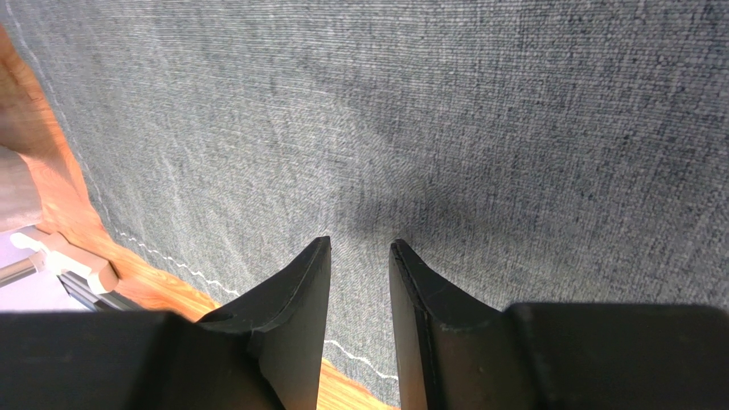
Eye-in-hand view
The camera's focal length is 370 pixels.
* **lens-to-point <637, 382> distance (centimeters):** 3.0
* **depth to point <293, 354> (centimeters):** 7.0
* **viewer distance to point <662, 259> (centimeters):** 10.1
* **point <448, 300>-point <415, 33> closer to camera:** point <448, 300>
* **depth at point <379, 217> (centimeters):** 15.5
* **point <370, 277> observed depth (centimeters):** 17.5
